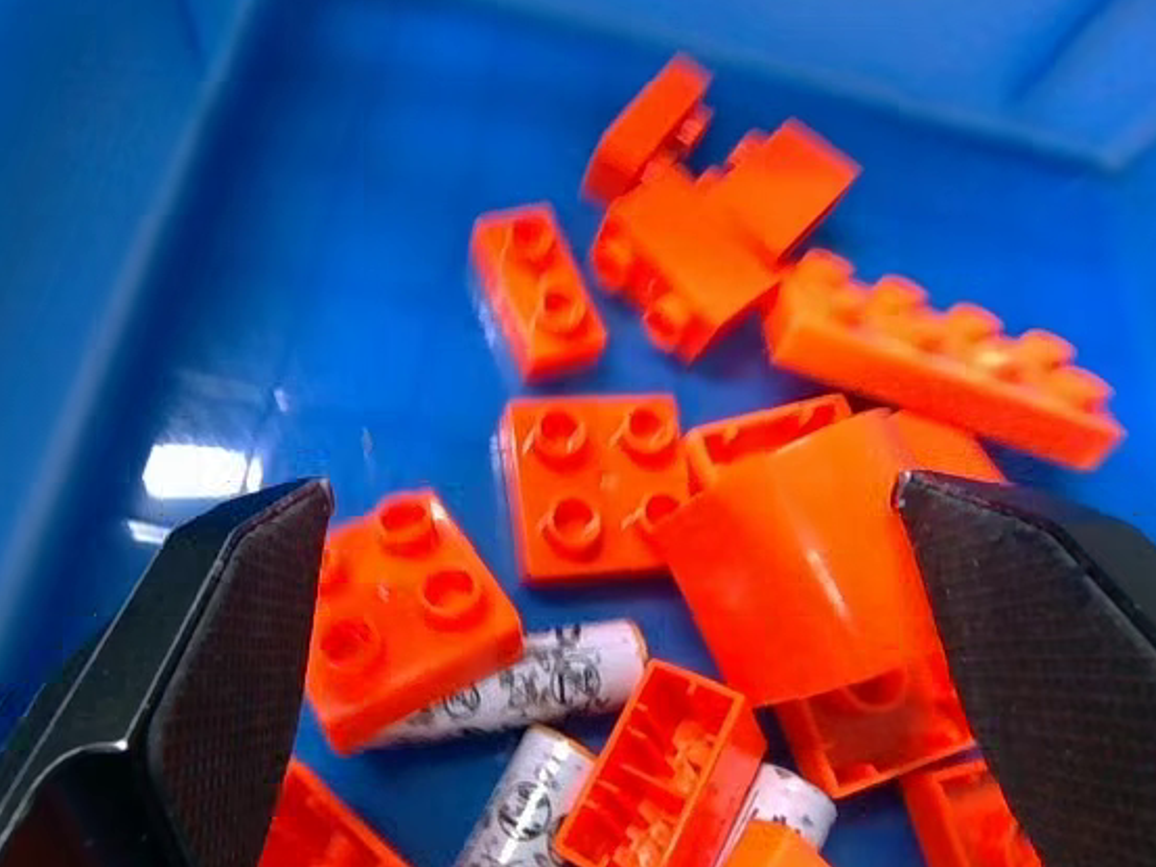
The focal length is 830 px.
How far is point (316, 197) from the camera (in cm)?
15.8
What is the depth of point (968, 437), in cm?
14.8
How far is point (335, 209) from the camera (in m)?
0.158
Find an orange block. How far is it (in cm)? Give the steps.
Position in the image: (653, 815)
Opposite edges: (601, 756), (731, 824)
Span in the image = √((731 - 601)² + (824 - 756)²) = 147 px
True span ≈ 2.1 cm
Depth = focal length · true span / span in the image = 830 · 2.1 / 147 = 11.9 cm
